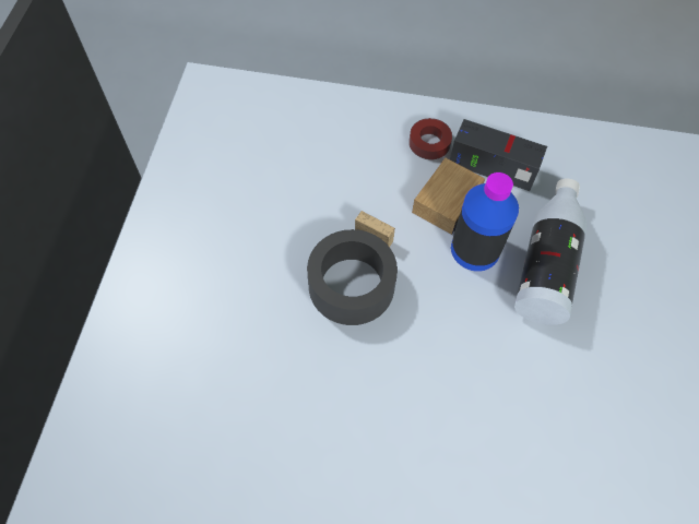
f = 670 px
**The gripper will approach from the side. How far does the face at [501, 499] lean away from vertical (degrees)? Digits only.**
90

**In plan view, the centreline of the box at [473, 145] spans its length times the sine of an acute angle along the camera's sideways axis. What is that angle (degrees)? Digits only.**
69

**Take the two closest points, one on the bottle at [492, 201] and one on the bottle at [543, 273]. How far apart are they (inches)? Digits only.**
1

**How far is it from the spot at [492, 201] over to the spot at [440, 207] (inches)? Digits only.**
5

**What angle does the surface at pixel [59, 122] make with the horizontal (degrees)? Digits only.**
90

